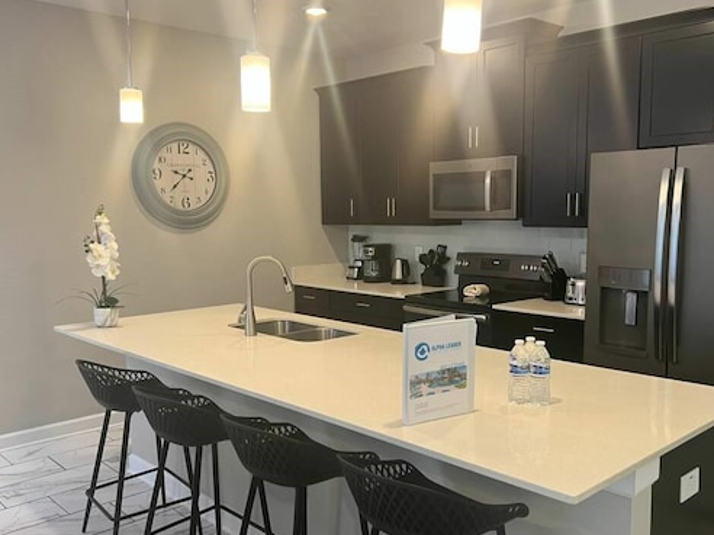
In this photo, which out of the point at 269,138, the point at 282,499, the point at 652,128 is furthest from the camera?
the point at 269,138

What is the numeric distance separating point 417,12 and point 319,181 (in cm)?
176

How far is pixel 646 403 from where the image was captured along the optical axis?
78.2 inches

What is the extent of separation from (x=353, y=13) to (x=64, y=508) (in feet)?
10.9

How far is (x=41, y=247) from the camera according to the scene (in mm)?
4269

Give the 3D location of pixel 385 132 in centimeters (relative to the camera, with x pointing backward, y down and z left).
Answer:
(-505, -99, -21)

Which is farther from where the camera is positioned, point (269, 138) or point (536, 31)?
point (269, 138)

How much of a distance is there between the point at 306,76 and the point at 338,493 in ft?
12.7

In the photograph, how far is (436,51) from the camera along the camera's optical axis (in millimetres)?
4662

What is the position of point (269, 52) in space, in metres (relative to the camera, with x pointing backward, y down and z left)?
(-5.30, -1.64, 0.67)

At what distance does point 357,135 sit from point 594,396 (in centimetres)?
359

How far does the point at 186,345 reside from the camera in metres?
2.99

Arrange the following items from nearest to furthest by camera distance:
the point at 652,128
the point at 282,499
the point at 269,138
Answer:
the point at 282,499 → the point at 652,128 → the point at 269,138

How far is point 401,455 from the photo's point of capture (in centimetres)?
220

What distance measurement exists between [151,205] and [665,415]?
3.71 m

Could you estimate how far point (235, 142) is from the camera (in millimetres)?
5130

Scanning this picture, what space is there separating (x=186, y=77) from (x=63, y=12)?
0.85 meters

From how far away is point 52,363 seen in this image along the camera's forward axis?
436 centimetres

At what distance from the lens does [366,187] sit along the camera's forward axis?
527 cm

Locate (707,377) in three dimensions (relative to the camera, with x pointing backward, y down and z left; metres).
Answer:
(-2.95, 0.48, -1.54)

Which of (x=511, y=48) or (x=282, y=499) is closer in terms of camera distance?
(x=282, y=499)

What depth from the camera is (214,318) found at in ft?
12.2

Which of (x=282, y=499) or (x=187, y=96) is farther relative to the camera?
(x=187, y=96)
